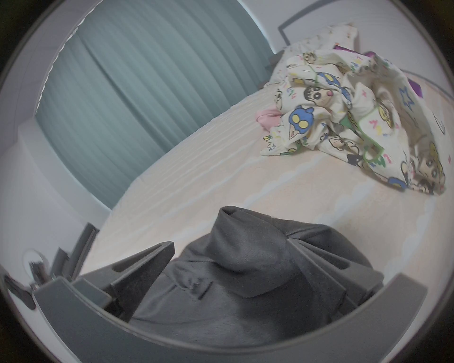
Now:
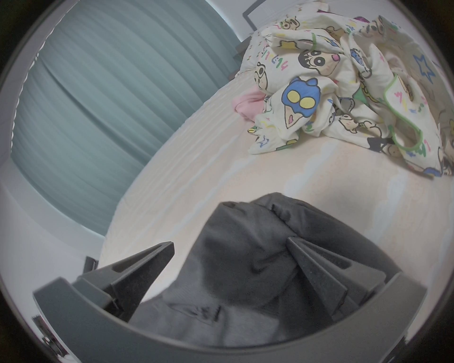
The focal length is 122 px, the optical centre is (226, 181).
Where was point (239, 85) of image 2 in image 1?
[266, 96]
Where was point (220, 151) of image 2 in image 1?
[239, 150]
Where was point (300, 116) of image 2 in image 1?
[297, 132]
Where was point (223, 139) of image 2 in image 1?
[243, 141]
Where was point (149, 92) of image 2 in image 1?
[182, 86]
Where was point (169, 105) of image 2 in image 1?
[198, 102]
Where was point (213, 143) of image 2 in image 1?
[234, 143]
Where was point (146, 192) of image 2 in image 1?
[166, 174]
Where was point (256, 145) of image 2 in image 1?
[266, 149]
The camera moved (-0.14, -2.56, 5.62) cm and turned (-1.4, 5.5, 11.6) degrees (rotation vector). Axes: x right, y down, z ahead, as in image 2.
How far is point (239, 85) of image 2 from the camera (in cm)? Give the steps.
Same point in image 1: (266, 96)
Lens distortion: too large to triangulate
Depth by eye ≈ 50.8 cm
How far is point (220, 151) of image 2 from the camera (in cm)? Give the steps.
Same point in image 1: (239, 150)
Lens distortion: small
Corrected for the turn = (239, 150) rotated by (1.4, -5.5, -11.6) degrees = (221, 146)
Shift in y = 146 - 151 = -5 px, too small to triangulate
Depth by eye ≈ 22.6 cm
